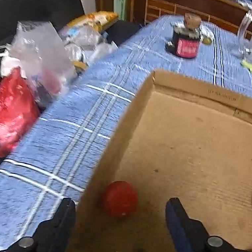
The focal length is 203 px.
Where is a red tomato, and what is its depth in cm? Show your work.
Location: (119, 198)
Edges: (118, 180), (118, 217)
Apparent span = 217 - 180 = 37 px
Real span ≈ 3.1 cm
Distance from the camera = focal length × real span / apparent span = 203 × 3.1 / 37 = 17.0 cm
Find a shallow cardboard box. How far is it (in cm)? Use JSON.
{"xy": [221, 99], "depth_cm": 25.3}
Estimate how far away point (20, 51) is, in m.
0.54
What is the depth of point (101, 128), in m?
0.23
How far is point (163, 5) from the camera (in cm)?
89.5
